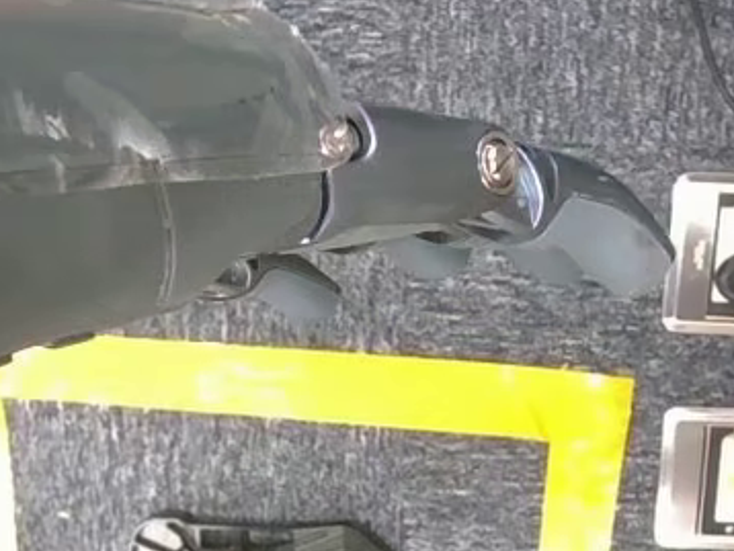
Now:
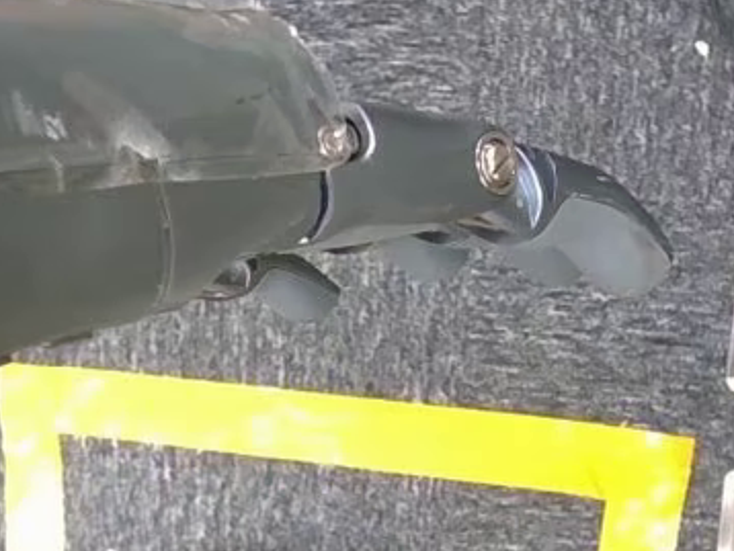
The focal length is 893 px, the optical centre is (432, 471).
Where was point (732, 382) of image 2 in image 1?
[669, 321]
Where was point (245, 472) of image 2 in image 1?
[193, 428]
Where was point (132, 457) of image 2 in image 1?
[78, 419]
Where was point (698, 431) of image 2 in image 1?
[637, 370]
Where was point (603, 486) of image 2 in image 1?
[547, 428]
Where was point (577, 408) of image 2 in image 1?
[518, 353]
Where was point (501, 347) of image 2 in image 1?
[441, 294]
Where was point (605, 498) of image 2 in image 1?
[550, 440]
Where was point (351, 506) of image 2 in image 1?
[301, 459]
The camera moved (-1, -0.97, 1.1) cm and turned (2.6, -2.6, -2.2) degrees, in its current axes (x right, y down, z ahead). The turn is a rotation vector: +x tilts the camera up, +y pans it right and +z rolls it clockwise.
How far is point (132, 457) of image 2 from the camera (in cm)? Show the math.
Match in image 1: (78, 419)
Lens distortion: small
With the camera's turn undone = (78, 419) rotated by (-2.6, 2.6, 2.2) degrees = (126, 448)
Disparity in y = 448 - 457 = -9 px, too small to triangulate
Depth ~ 77.0 cm
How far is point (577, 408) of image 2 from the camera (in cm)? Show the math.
Match in image 1: (518, 353)
Lens distortion: small
With the camera's turn undone = (518, 353) rotated by (-2.6, 2.6, 2.2) degrees = (562, 398)
Disparity in x = 562 - 577 = -15 px
Pixels from centre = 562 - 432 = 130 px
Depth = (focal length * move right - pixels from centre * move ahead) / disparity = (893 * (-1) - 130 * 1.1) / (-15) = (-893 - 143) / (-15) = -1036 / (-15) = 69.1 cm
